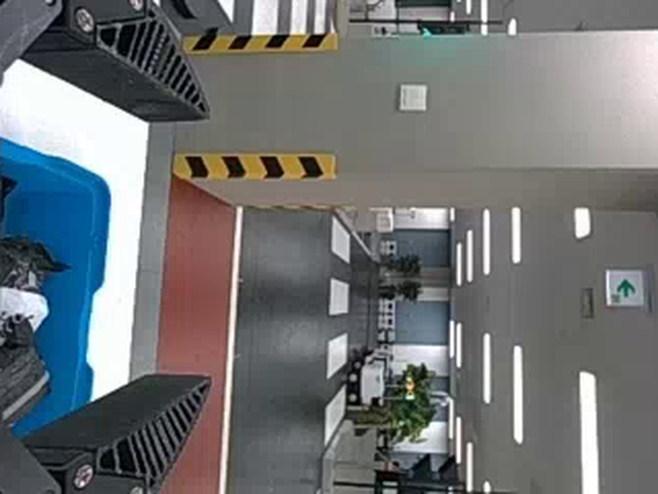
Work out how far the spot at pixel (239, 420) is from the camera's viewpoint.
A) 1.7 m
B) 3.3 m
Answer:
B
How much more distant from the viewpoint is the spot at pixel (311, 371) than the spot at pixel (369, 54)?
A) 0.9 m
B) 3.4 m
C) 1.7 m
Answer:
B
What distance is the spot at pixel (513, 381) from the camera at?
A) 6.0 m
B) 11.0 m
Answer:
A
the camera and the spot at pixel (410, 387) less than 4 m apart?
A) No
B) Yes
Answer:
A
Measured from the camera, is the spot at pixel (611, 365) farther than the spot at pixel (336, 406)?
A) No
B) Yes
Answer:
A
